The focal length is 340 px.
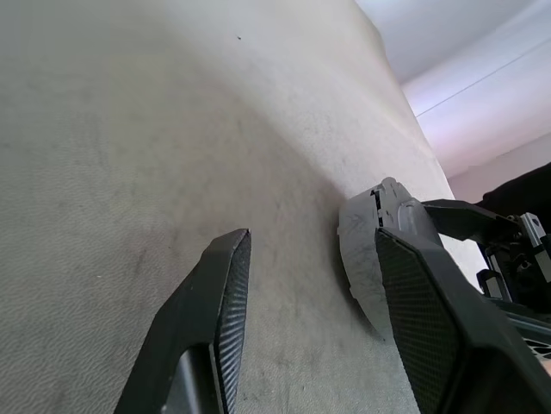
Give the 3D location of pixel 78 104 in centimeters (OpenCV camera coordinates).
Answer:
(-6.5, -3.4, 11.1)

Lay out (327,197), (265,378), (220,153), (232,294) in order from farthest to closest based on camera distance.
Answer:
(327,197)
(220,153)
(265,378)
(232,294)

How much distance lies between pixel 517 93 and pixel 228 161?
3.291 ft

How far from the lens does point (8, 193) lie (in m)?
0.085

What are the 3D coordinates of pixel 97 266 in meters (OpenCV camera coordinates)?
(-0.049, 0.016, 0.092)

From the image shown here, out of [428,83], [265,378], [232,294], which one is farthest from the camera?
[428,83]

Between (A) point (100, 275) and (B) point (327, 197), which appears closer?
(A) point (100, 275)

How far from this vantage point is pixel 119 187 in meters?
0.109

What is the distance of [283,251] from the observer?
15.6 centimetres

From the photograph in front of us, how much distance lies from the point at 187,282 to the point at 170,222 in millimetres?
47

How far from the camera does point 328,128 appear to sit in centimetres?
27.1

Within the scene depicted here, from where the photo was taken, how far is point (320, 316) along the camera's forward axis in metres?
0.152

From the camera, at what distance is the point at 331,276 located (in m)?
0.175

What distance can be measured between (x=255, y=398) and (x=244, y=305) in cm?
3.8

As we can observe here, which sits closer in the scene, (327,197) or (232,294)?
(232,294)

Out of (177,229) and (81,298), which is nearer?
(81,298)

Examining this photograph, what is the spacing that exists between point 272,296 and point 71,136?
0.090 metres

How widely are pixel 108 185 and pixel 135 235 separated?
0.018 metres

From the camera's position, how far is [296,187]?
7.63 inches

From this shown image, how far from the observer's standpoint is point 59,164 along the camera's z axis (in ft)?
0.322

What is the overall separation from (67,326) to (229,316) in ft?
0.136

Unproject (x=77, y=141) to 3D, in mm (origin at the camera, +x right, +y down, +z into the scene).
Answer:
(-62, -21, 105)

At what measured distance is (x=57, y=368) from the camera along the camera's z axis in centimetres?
7.6
